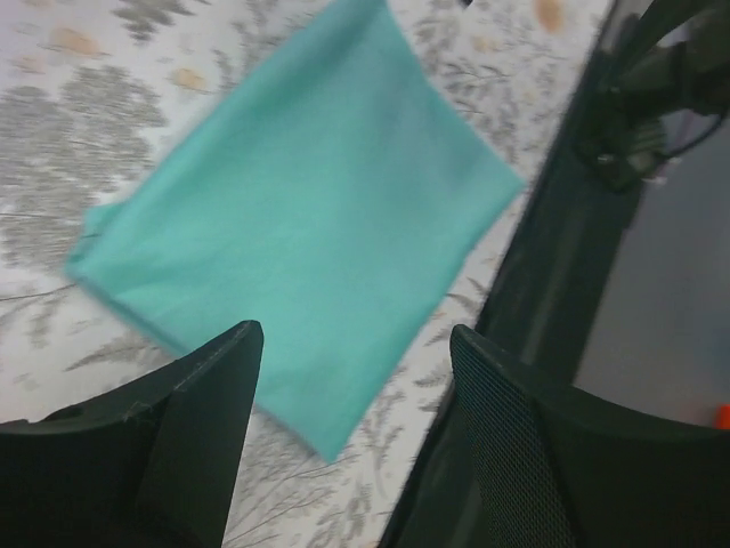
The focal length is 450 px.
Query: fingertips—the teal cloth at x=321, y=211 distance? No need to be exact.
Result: 144 mm.
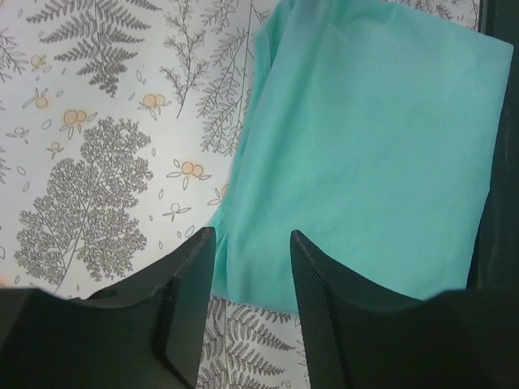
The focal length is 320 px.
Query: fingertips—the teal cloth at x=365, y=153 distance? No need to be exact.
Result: 125 mm.
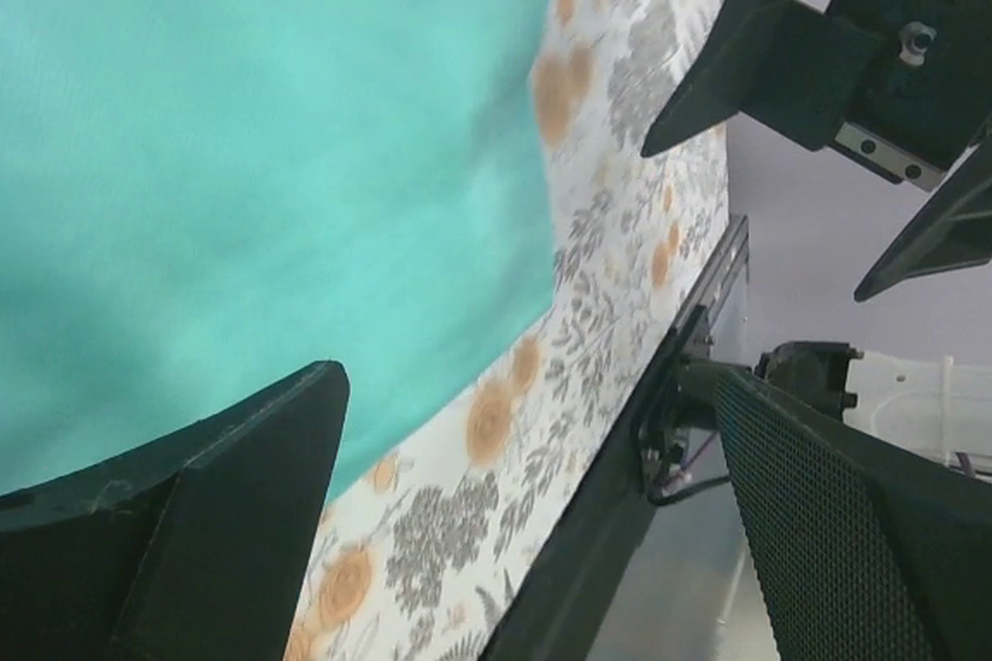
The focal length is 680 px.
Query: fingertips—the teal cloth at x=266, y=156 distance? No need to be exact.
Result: 112 mm.
